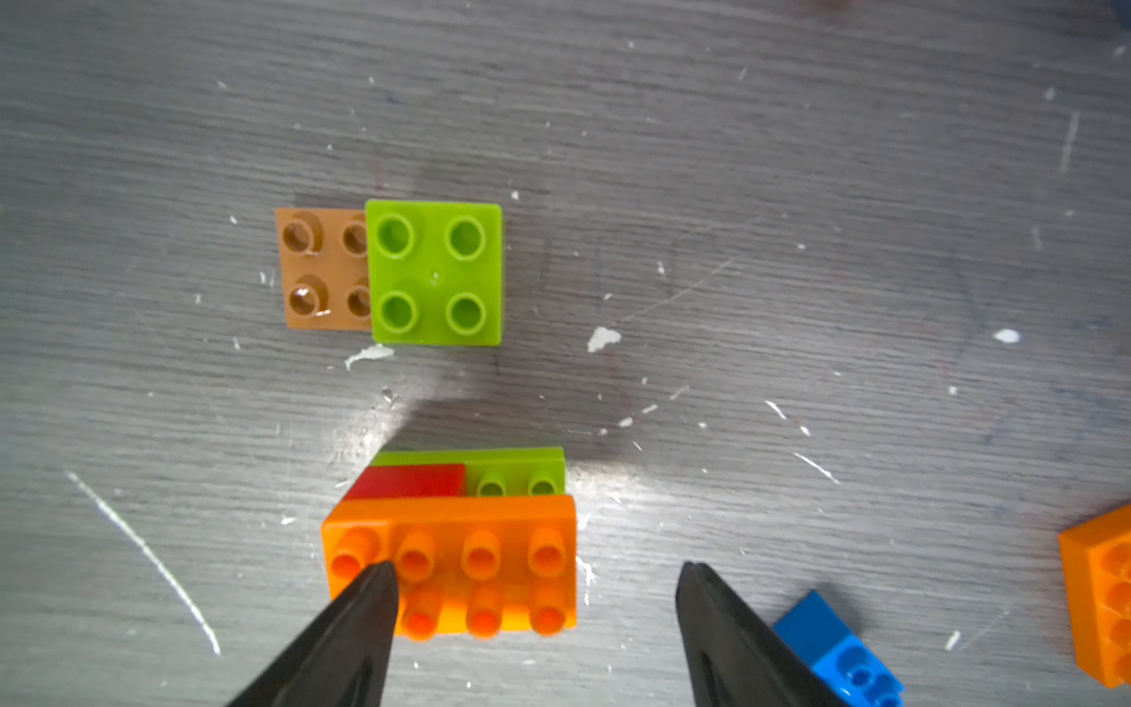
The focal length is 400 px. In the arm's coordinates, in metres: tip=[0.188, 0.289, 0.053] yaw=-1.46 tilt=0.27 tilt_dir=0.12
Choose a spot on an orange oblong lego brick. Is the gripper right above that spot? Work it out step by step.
Orange oblong lego brick: at (480, 555)
Where the gripper would land: (553, 581)
Offset right in the image ≈ -0.018 m
Offset up in the image ≈ 0.005 m
Image right, in the arm's axes = (cos(yaw), sin(yaw)) = (cos(-1.46), sin(-1.46)) = (0.111, -0.994)
Image up, in the arm's axes = (-sin(yaw), cos(yaw)) = (0.994, 0.111)
Move = offset right × image right + offset up × image up = -0.018 × (0.111, -0.994) + 0.005 × (0.994, 0.111) = (0.003, 0.018) m
Goal = tip + move = (0.188, 0.289) + (0.003, 0.018) = (0.191, 0.307) m
Distance to move = √(0.003² + 0.018²) = 0.018 m
Lined up (within 0.02 m)? 0.018 < 0.02, so yes
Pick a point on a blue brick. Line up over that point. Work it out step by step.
Blue brick: at (810, 629)
Where the gripper would land: (553, 581)
Offset right in the image ≈ 0.091 m
Offset up in the image ≈ -0.047 m
Image right, in the arm's axes = (cos(yaw), sin(yaw)) = (cos(-1.46), sin(-1.46)) = (0.111, -0.994)
Image up, in the arm's axes = (-sin(yaw), cos(yaw)) = (0.994, 0.111)
Move = offset right × image right + offset up × image up = 0.091 × (0.111, -0.994) + (-0.047) × (0.994, 0.111) = (-0.037, -0.096) m
Goal = tip + move = (0.188, 0.289) + (-0.037, -0.096) = (0.151, 0.193) m
Distance to move = √((-0.037)² + (-0.096)²) = 0.103 m
Already lined up (within 0.02 m)? 0.103 ≥ 0.02, so no
